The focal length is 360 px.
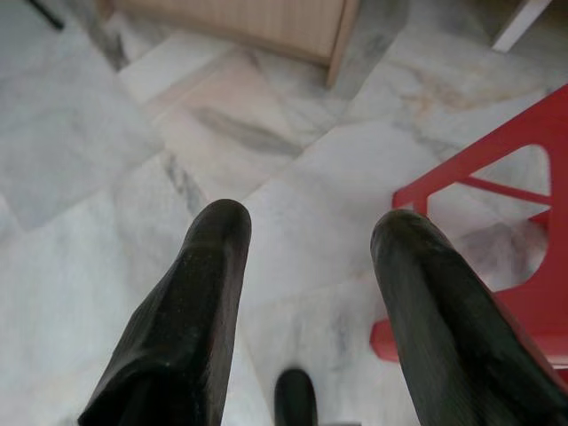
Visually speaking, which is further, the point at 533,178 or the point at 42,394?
the point at 533,178

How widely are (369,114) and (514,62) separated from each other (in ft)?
1.33

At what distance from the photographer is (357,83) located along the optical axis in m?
0.84

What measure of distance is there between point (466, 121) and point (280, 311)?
596mm

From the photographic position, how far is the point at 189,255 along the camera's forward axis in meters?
0.07

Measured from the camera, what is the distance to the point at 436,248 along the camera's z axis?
0.253 feet

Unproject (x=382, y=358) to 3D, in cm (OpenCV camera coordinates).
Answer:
(16.6, 25.7, 64.3)

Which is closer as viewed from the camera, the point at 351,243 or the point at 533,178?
the point at 351,243

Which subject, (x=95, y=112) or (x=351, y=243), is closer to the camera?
(x=351, y=243)

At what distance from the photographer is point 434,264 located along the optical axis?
0.07 meters

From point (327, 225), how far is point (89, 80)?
24.86 inches

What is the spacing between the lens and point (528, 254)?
735 mm

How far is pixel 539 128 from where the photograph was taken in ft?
1.25

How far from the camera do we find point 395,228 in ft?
0.31

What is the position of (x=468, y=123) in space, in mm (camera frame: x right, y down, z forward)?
(409, -205, 829)

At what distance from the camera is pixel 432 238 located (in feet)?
0.27

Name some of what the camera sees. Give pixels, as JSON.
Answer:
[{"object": "red stool", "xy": [497, 186]}]

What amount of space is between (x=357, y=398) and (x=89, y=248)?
1.831 ft
